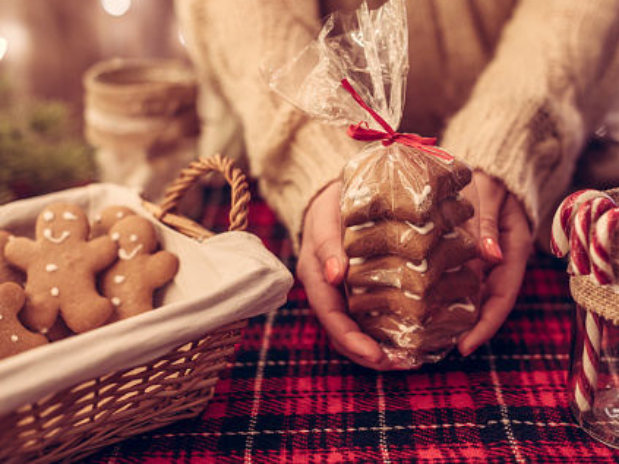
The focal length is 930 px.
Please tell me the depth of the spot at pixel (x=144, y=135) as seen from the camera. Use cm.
That's 92 cm.

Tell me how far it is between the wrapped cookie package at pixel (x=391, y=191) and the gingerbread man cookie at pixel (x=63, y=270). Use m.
0.24 m or so.

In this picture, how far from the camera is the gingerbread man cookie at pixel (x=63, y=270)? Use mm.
About 648 mm from the camera.

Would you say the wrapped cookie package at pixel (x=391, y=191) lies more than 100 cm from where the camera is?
No

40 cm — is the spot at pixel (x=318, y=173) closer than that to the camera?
No

